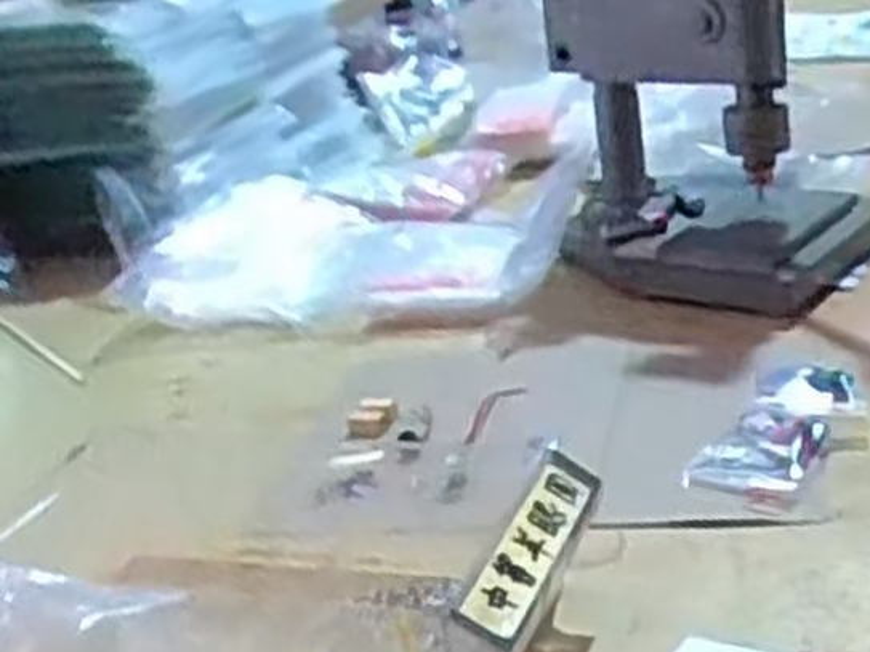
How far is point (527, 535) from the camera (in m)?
0.48
